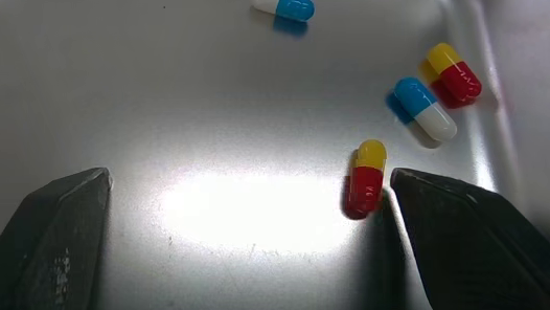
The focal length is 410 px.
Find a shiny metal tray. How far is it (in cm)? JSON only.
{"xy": [74, 45], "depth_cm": 12.2}
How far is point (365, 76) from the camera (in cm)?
12.1
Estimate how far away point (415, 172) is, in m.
0.096
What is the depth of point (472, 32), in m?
0.126
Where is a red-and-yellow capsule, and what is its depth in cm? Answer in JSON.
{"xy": [458, 76], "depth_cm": 11.6}
